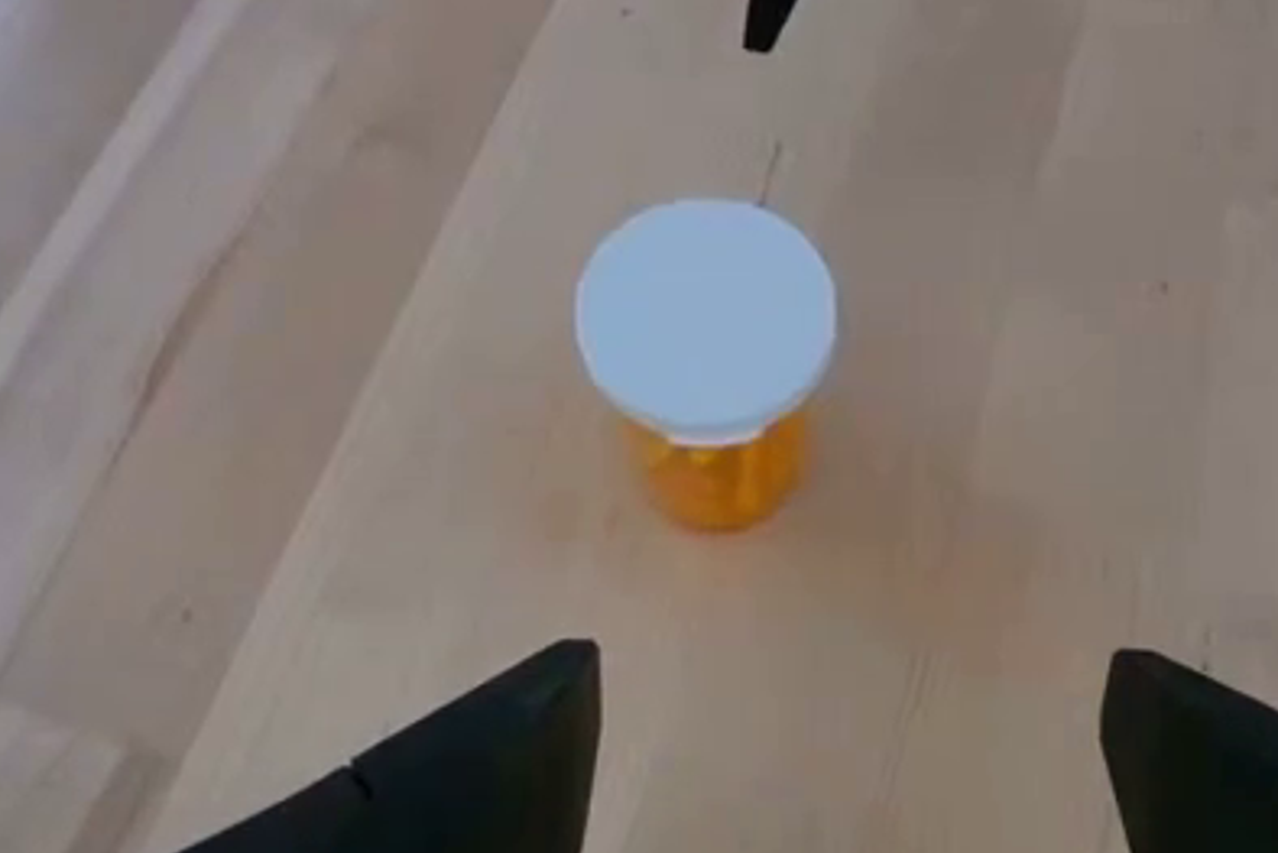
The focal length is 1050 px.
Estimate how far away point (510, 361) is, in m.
0.250
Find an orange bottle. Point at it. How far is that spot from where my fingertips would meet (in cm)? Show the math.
Where the fingertips would meet: pixel (859, 693), depth ≈ 11.0 cm
Orange bottle: pixel (708, 358), depth ≈ 18.1 cm
Forward = object depth - fingertip depth = 18.1 - 11.0 = 7.1 cm
Right of the fingertips ≈ -1.9 cm
Down from the fingertips ≈ -4.5 cm
Straight-line distance = √(forward² + right² + down²) = √(7.1² + (-1.9)² + (-4.5)²) = 8.6 cm
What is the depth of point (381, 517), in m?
0.236
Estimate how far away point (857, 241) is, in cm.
26.2
